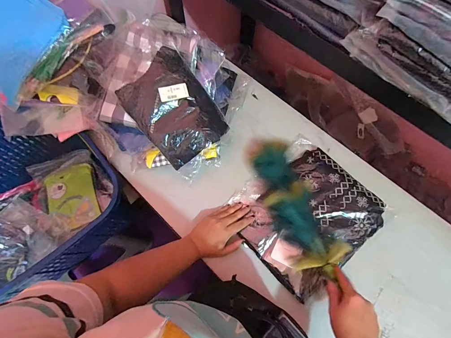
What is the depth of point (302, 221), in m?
0.534
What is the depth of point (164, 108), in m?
0.547
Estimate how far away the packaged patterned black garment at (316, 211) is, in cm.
56.6
